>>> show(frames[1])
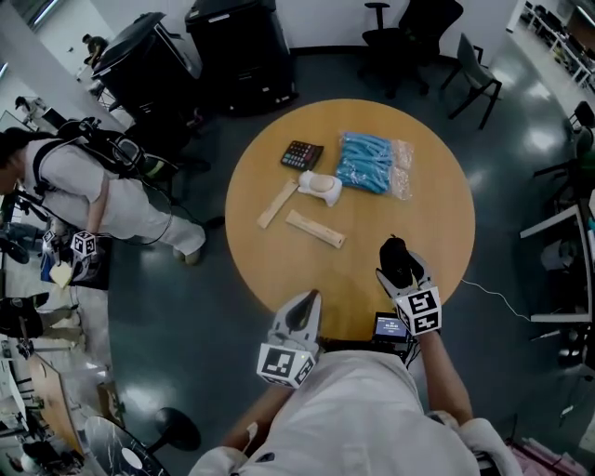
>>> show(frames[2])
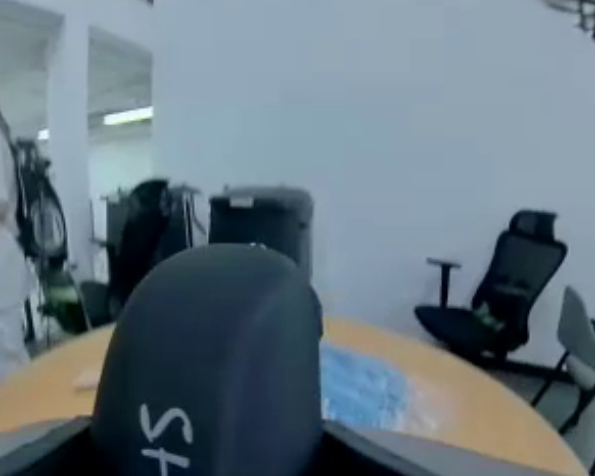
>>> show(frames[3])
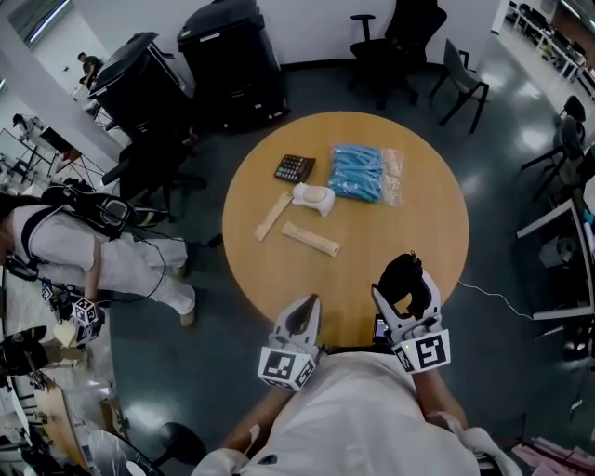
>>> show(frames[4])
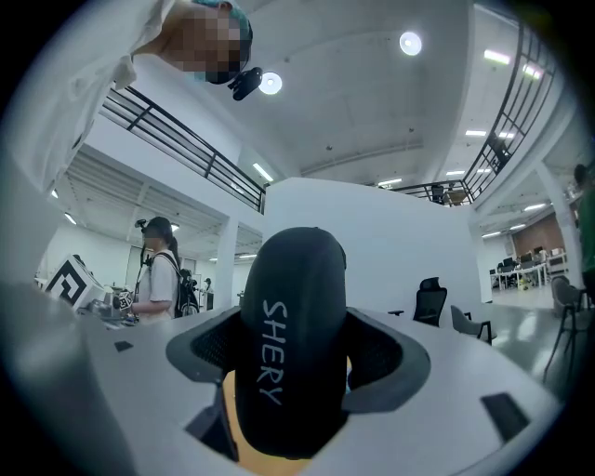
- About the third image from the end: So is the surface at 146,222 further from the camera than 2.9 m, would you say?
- No
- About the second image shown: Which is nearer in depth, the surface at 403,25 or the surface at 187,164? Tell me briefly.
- The surface at 403,25, I think.
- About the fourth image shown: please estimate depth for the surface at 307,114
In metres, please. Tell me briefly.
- 3.33 m, roughly.
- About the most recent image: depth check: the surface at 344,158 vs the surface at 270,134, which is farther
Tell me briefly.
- The surface at 344,158, by depth.
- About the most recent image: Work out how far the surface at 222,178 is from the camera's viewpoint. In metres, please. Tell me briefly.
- It's 2.54 m away.
